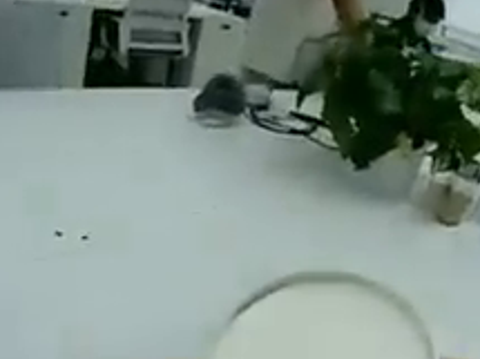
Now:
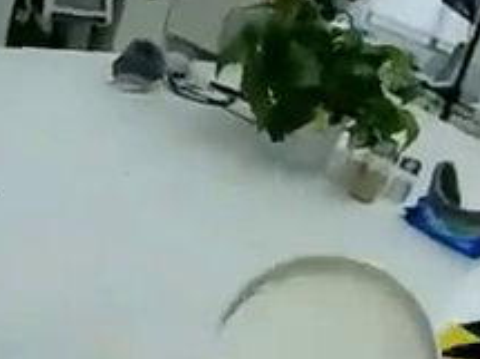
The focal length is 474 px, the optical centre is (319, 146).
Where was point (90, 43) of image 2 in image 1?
[168, 77]
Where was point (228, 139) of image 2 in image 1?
[312, 169]
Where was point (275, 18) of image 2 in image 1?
[353, 47]
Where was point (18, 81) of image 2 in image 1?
[97, 121]
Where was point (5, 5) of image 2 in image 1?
[80, 44]
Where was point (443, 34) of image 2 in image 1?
out of view
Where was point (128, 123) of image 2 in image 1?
[210, 158]
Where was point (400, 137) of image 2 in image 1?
out of view
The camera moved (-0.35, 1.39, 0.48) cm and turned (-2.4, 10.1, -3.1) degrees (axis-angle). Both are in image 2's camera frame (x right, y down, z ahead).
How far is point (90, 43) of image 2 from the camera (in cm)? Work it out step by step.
Same point in image 1: (168, 77)
Lens distortion: too large to triangulate
Estimated depth ≈ 291.7 cm
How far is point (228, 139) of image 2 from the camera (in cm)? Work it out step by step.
Same point in image 1: (312, 169)
Lens distortion: small
Corrected for the turn = (312, 169) rotated by (2.4, -10.1, 3.1) degrees = (227, 147)
Shift in y = 147 − 139 = 8 px, too small to triangulate
Estimated depth ≈ 91.8 cm
